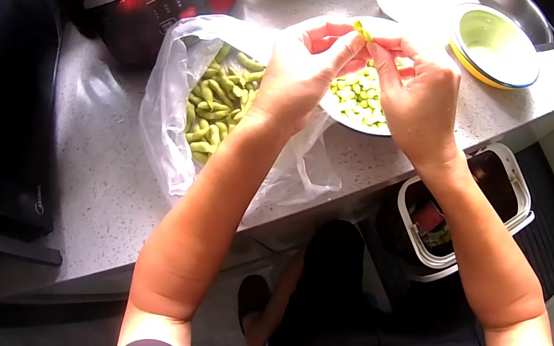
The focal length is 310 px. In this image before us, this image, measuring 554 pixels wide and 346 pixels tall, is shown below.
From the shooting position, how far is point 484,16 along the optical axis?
1.194ft

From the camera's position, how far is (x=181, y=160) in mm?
353

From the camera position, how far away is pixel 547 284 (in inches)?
37.66

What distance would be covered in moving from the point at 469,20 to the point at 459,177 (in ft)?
0.974

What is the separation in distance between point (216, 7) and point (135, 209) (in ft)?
0.963

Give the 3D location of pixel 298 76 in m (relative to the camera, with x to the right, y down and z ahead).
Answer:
(0.017, -0.085, 0.267)

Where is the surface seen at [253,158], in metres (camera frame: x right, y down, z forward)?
(-0.022, -0.013, 0.286)

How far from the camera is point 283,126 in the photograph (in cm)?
28.2

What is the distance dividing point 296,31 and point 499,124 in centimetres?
32.8

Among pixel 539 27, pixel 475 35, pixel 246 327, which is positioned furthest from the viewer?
pixel 246 327

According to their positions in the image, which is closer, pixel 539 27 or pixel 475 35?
pixel 475 35

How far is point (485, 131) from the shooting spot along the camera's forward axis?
0.371 meters

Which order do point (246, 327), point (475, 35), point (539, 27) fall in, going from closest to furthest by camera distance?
point (475, 35) → point (539, 27) → point (246, 327)

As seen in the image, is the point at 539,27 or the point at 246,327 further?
the point at 246,327

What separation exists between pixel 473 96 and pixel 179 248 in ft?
1.433

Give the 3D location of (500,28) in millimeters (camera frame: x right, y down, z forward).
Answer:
(347, -231, 366)

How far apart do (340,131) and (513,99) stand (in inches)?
11.69

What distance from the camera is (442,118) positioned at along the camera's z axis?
0.800 ft

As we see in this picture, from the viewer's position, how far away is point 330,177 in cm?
34.7

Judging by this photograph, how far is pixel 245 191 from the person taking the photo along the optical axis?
12.09 inches

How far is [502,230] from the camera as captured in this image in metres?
0.262

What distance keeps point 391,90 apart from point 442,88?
50 millimetres
